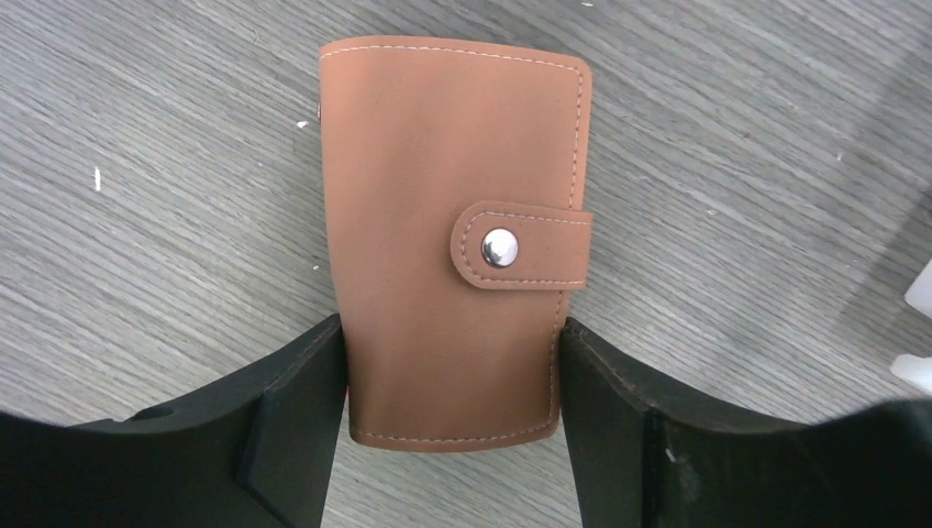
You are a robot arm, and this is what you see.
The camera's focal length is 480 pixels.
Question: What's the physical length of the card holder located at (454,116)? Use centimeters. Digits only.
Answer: 10.0

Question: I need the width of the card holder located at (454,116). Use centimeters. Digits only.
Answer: 6.6

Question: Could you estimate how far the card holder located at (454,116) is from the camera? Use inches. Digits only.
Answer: 4.3

